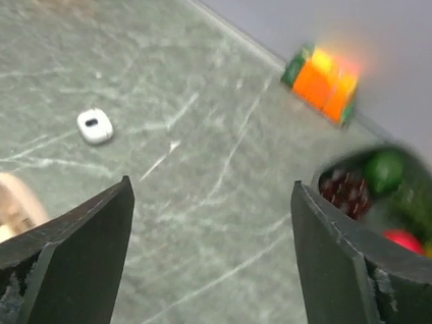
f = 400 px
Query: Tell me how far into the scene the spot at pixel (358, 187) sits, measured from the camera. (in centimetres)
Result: 63.6 centimetres
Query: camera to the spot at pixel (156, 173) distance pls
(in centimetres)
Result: 60.2 centimetres
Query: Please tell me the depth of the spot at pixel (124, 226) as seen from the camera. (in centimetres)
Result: 13.4 centimetres
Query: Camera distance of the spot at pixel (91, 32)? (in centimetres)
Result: 70.7 centimetres
